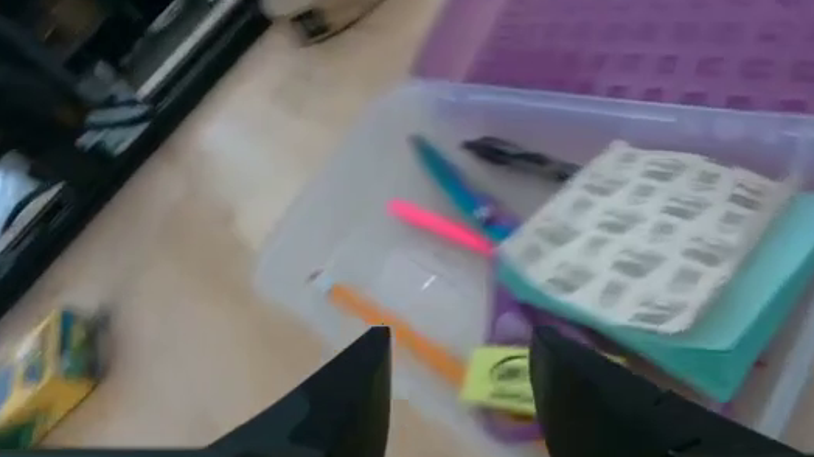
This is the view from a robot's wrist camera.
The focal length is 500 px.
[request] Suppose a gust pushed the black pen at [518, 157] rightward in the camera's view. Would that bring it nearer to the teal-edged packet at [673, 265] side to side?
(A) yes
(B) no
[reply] (A) yes
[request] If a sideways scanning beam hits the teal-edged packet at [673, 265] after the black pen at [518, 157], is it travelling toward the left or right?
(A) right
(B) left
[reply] (A) right
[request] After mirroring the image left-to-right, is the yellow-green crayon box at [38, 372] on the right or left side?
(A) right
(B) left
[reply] (A) right
